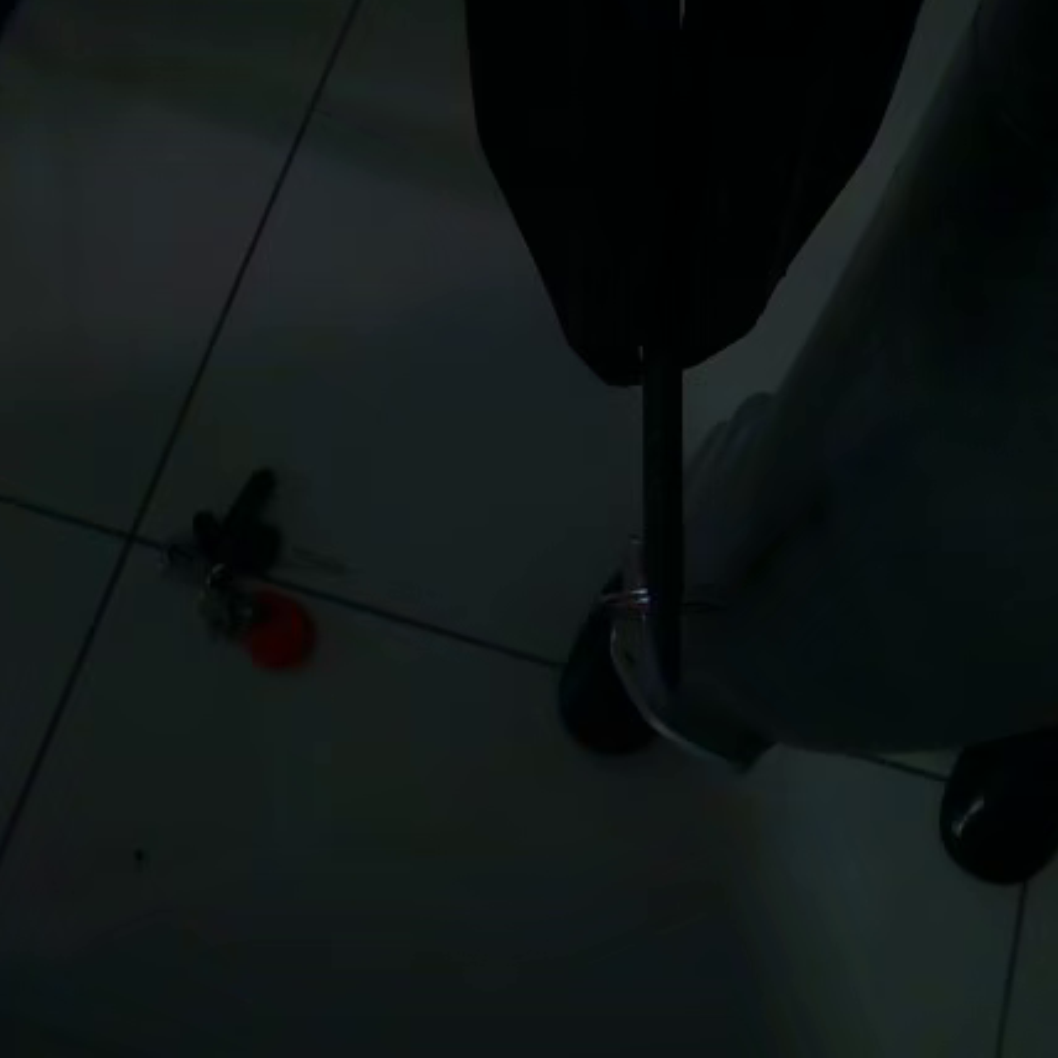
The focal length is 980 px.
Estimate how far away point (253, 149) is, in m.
0.665
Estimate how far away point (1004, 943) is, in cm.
55.4
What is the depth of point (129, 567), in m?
0.580
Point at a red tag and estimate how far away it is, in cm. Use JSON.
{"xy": [280, 643], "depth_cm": 55.6}
